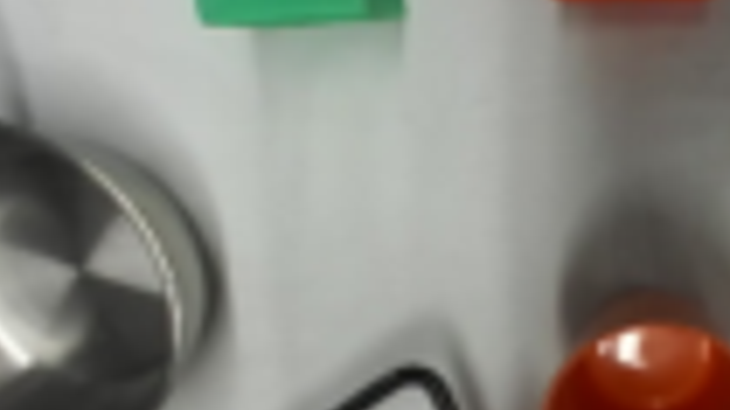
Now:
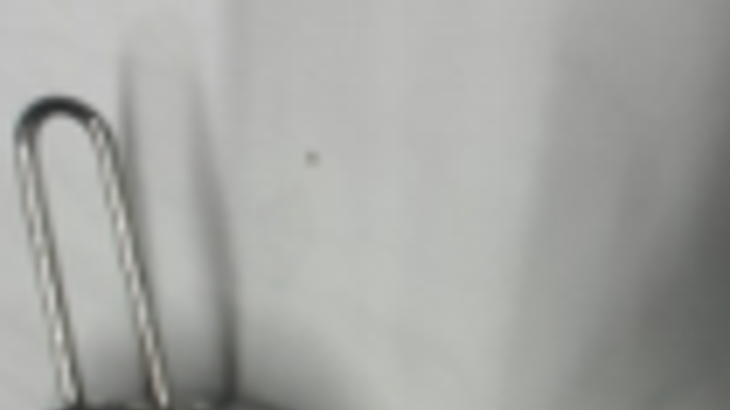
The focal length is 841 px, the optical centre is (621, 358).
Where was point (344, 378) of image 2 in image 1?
[129, 105]
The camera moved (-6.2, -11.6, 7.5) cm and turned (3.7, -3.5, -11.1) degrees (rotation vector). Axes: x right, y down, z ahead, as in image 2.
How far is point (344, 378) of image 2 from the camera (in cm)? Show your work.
In image 1: (129, 105)
Lens distortion: small
Without the rotation = (129, 105) rotated by (-3.7, 3.5, 11.1) degrees = (253, 90)
Shift in y = 90 − 378 = -288 px
Pixels from centre = 90 − 358 = -268 px
Depth = (focal length × move down − pixels from centre × move ahead) ÷ shift = (841 × (-11.6) − (-268) × 7.5) ÷ (-288) = (-9755.6 − (-2010)) ÷ (-288) = -7745.6 ÷ (-288) = 26.9 cm
